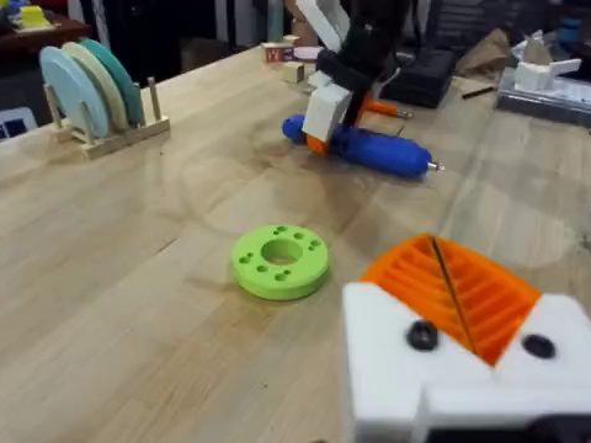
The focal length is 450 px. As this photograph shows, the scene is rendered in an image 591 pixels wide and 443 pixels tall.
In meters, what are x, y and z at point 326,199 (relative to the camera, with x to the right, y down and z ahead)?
(0.037, -0.025, 0.521)

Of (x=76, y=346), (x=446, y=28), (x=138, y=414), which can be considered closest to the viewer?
(x=138, y=414)

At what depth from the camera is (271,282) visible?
37.9 cm

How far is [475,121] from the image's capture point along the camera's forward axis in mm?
730

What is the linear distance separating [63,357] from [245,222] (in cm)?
20.8

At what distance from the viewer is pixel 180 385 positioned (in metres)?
0.32

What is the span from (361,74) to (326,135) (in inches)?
3.17

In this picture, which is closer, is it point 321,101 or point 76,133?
point 321,101

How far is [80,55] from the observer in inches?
21.58

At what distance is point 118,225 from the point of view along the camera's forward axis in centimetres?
46.9

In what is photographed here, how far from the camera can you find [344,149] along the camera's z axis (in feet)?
1.90

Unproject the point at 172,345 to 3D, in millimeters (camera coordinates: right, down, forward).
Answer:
(-93, 95, 349)

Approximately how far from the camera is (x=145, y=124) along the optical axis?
2.082ft

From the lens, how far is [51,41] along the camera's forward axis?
1.45 metres

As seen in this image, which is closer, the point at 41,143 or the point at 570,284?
the point at 570,284

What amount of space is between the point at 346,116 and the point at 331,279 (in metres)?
0.25

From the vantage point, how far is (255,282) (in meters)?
0.38

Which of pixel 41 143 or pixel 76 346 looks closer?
pixel 76 346

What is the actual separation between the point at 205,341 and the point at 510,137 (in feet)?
1.88

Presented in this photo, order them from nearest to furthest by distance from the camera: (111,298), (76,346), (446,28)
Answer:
1. (76,346)
2. (111,298)
3. (446,28)

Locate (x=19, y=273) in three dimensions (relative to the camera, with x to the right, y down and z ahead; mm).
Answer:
(-241, 46, 408)

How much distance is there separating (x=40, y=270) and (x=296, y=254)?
0.23 metres

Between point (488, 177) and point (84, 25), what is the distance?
4.800 ft
